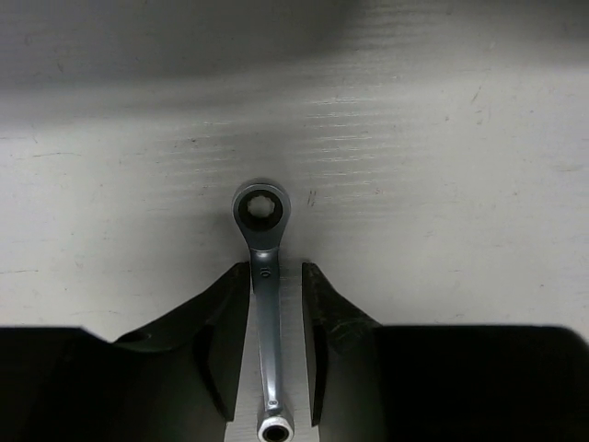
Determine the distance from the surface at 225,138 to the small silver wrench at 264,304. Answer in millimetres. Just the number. 70
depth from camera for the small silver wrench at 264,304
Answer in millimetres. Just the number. 153
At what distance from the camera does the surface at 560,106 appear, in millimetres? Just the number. 132
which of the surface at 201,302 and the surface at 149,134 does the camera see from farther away surface at 149,134
